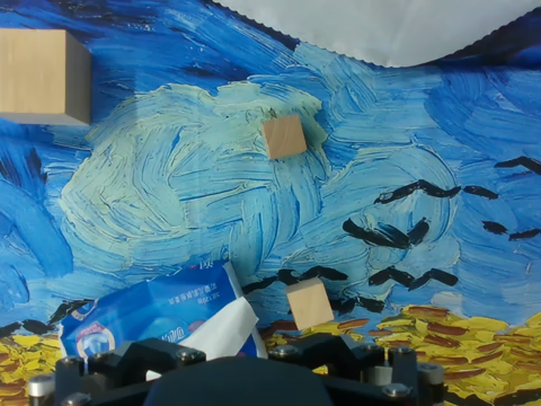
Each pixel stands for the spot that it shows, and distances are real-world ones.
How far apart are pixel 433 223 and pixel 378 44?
0.156 metres

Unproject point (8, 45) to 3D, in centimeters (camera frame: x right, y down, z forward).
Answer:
(-18.6, -11.2, 35.5)

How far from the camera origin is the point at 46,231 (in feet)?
1.352

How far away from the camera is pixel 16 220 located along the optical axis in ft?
1.346

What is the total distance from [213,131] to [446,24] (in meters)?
0.209

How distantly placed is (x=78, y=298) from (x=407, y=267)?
0.900 feet

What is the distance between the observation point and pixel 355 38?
0.425m

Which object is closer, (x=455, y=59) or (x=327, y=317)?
(x=327, y=317)

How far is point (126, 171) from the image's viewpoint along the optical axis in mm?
416

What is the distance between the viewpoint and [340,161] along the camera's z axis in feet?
1.405

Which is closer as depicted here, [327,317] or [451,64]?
[327,317]

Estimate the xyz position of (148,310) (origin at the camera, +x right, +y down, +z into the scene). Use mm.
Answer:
(-93, 81, 383)

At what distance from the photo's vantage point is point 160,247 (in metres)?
0.419

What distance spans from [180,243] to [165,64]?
0.485 ft

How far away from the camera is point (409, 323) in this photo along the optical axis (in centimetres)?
43.3

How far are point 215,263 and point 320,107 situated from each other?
15.5cm

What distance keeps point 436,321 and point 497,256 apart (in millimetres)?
75

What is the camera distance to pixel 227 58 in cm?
42.0

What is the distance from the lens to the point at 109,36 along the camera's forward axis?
41.2 centimetres

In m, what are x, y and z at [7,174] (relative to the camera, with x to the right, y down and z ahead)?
(-0.215, -0.023, 0.408)
